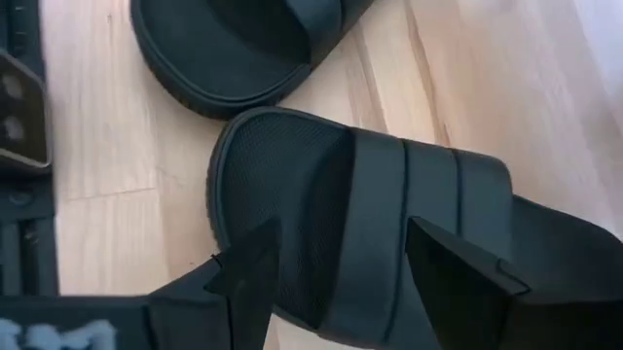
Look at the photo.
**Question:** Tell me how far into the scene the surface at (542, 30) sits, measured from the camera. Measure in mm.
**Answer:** Approx. 274 mm

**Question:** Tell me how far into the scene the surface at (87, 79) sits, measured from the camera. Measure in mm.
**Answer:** Approx. 154 mm

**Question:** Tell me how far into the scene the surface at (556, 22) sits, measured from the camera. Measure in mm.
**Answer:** Approx. 282 mm

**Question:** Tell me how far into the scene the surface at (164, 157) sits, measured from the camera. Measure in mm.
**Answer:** Approx. 159 mm

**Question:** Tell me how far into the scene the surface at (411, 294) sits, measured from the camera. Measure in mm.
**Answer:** Approx. 129 mm

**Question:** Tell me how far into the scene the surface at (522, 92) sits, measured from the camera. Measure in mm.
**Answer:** Approx. 250 mm

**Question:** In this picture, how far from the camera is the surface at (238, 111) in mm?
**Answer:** Approx. 157 mm

